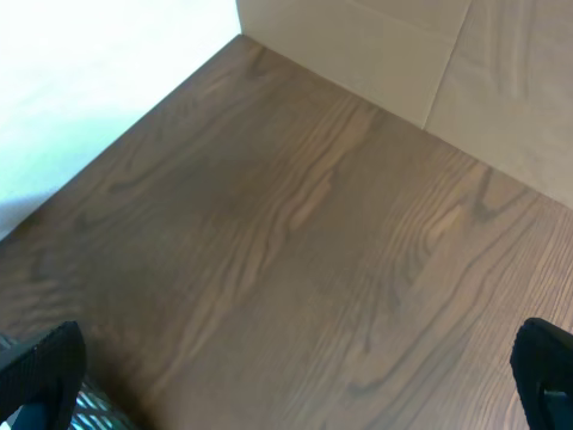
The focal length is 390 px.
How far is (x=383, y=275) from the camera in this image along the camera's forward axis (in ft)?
1.773

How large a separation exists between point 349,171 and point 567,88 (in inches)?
11.91

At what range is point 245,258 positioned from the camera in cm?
56.7

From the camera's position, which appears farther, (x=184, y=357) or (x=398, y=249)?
(x=398, y=249)

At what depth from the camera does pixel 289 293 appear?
54.0 centimetres

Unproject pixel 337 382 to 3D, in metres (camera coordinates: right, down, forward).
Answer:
(0.065, 0.211, 0.486)

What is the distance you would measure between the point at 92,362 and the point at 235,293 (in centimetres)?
20.6

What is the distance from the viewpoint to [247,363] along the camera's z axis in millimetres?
504

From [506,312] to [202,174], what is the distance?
1.613ft

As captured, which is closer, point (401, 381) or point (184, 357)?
point (401, 381)

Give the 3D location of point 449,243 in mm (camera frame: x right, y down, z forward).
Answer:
(237, 41, 552)

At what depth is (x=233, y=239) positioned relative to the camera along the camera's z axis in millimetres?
582

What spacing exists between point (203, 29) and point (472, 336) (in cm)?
65.8

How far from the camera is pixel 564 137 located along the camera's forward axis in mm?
481

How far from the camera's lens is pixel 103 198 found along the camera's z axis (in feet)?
2.065

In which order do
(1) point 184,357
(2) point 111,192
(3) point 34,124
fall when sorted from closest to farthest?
(1) point 184,357, (3) point 34,124, (2) point 111,192

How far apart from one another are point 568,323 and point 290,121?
1.669 feet

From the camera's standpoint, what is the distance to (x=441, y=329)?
503mm

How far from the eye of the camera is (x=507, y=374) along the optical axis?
473 mm

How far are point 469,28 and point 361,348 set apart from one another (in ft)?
1.384

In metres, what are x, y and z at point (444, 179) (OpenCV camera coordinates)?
(0.249, -0.055, 0.596)

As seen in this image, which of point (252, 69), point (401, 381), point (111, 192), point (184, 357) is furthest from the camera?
point (252, 69)

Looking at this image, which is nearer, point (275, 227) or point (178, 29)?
point (275, 227)
